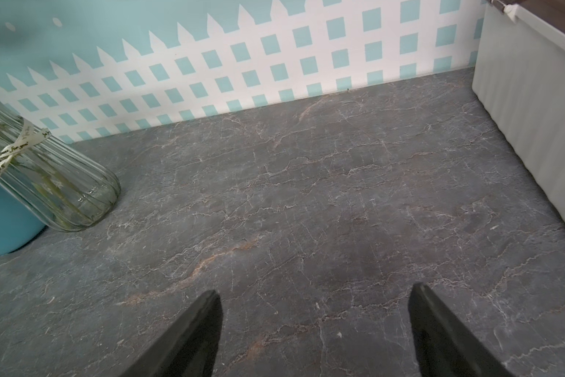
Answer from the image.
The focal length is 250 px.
How much space is there between your fingertips and the vase at 56,180?
0.434 meters
